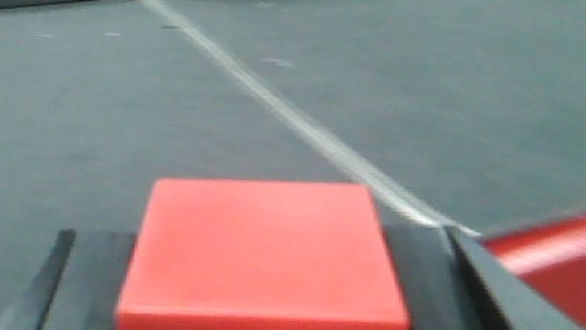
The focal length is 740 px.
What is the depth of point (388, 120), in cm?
78.2
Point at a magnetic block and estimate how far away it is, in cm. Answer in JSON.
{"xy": [264, 318], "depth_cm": 8.3}
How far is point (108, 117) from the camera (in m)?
0.79
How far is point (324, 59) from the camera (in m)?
0.96
